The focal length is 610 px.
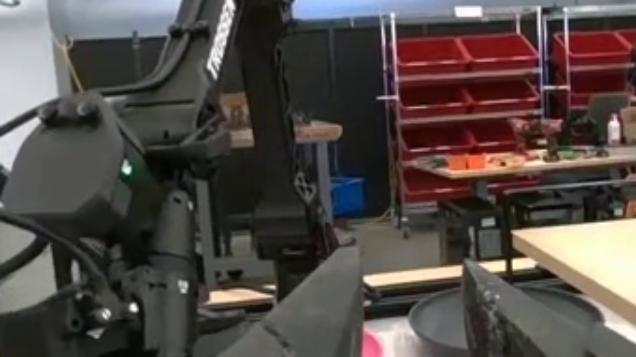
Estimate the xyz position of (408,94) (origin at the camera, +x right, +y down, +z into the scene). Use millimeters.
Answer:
(606, -559, 3982)

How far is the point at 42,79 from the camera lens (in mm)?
4710

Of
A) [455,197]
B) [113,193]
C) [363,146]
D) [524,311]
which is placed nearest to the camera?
[524,311]

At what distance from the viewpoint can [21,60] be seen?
184.71 inches

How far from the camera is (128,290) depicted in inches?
13.12

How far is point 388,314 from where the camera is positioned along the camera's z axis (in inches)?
28.21

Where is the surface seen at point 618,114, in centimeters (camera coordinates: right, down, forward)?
(178.1, -37.7, 348.6)

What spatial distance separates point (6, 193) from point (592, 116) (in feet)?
12.13

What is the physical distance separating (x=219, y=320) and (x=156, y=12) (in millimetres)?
4526

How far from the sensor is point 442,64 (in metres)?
3.91

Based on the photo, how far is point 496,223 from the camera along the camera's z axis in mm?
2893

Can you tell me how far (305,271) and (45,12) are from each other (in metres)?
4.70

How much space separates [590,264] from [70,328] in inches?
11.99

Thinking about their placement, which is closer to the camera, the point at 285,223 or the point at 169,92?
the point at 169,92

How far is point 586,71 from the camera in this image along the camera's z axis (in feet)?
13.02

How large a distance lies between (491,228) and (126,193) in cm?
275.0

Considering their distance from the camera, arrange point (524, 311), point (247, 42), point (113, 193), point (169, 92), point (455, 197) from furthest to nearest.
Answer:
point (455, 197) > point (247, 42) > point (169, 92) > point (113, 193) > point (524, 311)

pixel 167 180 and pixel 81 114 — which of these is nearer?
pixel 81 114

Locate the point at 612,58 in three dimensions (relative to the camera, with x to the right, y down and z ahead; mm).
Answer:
(1988, -807, 3959)

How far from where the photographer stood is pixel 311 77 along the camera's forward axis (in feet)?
14.04

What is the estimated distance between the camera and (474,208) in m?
3.05

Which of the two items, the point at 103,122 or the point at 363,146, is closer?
the point at 103,122

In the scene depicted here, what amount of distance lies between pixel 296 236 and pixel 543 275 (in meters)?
0.34
